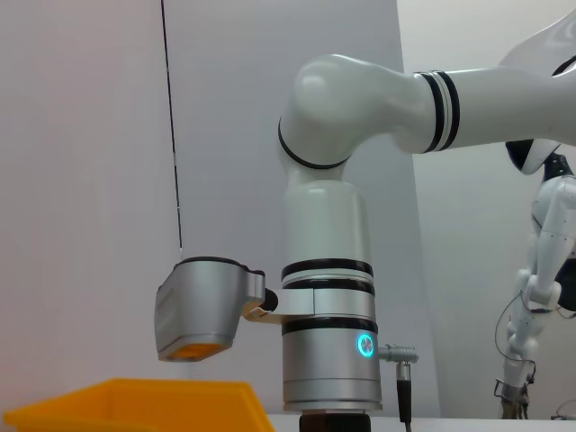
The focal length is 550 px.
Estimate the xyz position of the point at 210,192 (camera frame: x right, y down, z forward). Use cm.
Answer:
(-12.4, -4.5, 94.1)

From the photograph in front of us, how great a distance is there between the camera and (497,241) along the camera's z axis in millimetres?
2487

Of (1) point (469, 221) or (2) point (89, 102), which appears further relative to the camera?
(1) point (469, 221)

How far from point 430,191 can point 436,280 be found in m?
0.413

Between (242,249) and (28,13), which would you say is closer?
(28,13)

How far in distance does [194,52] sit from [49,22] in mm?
311

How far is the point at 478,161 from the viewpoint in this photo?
2.509m

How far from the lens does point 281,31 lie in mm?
914

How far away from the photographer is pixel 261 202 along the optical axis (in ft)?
3.006

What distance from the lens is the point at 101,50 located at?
30.59 inches

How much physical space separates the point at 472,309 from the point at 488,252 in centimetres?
26.8

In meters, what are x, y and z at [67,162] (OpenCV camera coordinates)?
(-0.266, -0.070, 0.687)

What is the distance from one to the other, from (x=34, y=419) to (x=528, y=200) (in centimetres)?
239.2

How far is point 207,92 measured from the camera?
94.7 centimetres

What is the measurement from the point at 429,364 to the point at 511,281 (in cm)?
184.3

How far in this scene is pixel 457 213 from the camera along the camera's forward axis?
2.525 meters

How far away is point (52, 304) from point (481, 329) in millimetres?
2223

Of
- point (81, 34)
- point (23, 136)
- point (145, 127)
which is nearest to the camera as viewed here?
point (23, 136)

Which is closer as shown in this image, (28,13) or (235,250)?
(28,13)

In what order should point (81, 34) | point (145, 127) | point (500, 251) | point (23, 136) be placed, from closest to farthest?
point (23, 136), point (81, 34), point (145, 127), point (500, 251)

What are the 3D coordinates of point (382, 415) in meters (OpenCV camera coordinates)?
(0.152, 0.298, 0.833)

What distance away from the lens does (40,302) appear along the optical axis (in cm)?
62.9

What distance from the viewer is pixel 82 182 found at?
0.710 m
